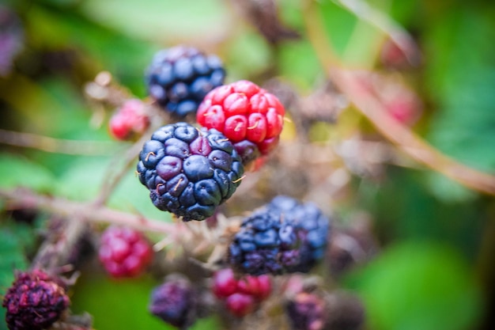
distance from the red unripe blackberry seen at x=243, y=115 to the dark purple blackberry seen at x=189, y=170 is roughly 0.7 inches
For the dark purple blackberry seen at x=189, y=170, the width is 0.7 inches.
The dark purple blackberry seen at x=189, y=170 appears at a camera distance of 4.8 inches.
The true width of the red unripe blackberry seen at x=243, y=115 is 0.6 inches.
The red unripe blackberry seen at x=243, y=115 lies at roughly 5.3 inches from the camera.
